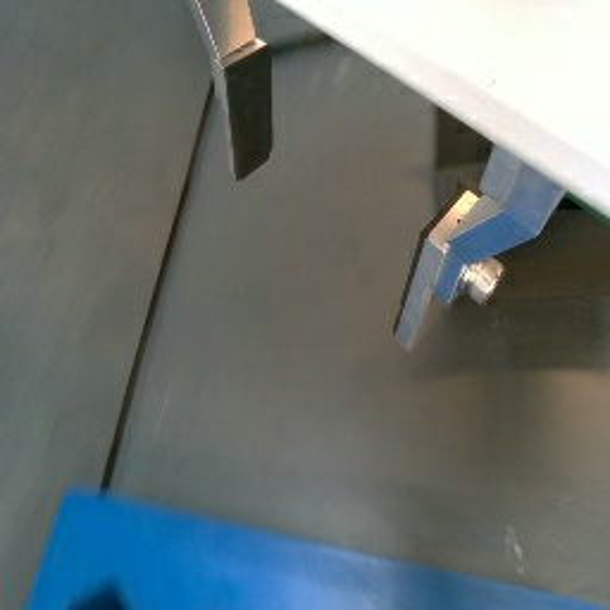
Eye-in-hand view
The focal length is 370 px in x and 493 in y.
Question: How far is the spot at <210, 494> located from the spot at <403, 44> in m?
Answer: That's roughly 0.202 m.

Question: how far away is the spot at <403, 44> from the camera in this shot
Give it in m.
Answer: Around 0.075 m.

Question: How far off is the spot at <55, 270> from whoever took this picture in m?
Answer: Close to 0.248 m.

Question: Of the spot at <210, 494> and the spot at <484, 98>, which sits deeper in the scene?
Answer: The spot at <210, 494>.

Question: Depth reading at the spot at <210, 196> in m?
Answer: I'd say 0.319 m.

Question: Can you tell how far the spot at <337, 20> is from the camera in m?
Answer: Approximately 0.085 m.

